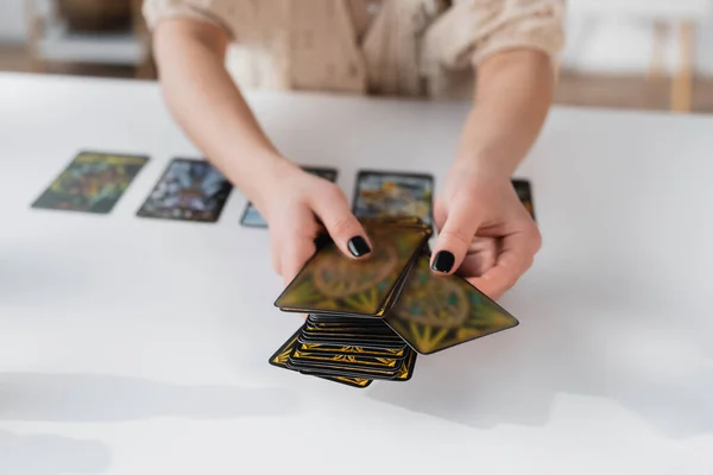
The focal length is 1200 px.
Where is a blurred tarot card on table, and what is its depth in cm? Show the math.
Location: (92, 183)
Opposite edges: (32, 207), (147, 159)
Size in pixels = √((147 - 32)² + (207 - 159)²) = 125 px
Actual size ≈ 9.8 cm
Depth = focal length · actual size / size in pixels = 1200 · 9.8 / 125 = 94.1 cm
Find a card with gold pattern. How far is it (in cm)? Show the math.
Location: (354, 274)
Opposite edges: (281, 309), (428, 235)
Size in pixels = √((428 - 281)² + (309 - 235)²) = 165 px
Actual size ≈ 10.6 cm
Depth = focal length · actual size / size in pixels = 1200 · 10.6 / 165 = 77.1 cm
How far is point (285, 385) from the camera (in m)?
0.761
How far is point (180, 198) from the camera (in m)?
0.932
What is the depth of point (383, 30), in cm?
105.5
